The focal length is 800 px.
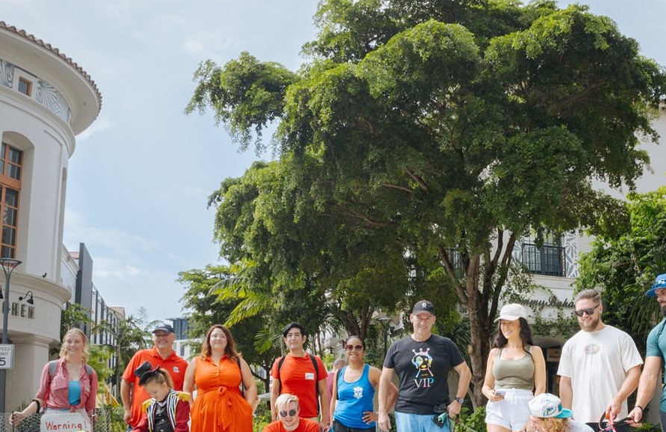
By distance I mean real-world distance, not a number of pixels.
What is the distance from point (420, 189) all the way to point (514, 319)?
7568 millimetres

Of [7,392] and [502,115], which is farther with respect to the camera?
[7,392]

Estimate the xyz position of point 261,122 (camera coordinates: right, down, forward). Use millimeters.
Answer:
(-1303, -1710, 14817)

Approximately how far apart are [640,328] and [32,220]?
2183 cm

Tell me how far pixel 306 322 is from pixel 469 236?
32.8ft

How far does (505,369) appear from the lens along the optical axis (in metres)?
6.55

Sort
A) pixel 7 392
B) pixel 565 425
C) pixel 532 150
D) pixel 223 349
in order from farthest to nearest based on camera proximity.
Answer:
pixel 7 392, pixel 532 150, pixel 223 349, pixel 565 425

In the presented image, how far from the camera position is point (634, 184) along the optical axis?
14.2 meters

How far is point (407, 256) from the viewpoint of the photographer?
776 inches

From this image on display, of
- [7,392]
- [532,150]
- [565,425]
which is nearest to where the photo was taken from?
[565,425]

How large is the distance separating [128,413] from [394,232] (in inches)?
316

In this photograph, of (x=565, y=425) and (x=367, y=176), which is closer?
(x=565, y=425)

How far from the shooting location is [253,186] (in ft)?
53.7

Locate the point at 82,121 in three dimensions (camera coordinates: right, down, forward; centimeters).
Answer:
(-1056, -396, 3446)

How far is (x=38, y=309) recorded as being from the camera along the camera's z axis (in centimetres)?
2978

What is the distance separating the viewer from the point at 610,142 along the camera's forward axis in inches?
532

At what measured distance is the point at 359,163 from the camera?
1301cm

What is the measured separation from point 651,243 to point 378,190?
21.1 ft

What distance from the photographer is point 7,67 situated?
28.9 m

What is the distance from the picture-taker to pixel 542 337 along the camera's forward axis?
23542mm

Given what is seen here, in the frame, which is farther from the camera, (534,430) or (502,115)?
(502,115)

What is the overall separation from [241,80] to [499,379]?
31.4 feet

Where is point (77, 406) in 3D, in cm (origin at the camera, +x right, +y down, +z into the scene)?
(-242, 181, 771)
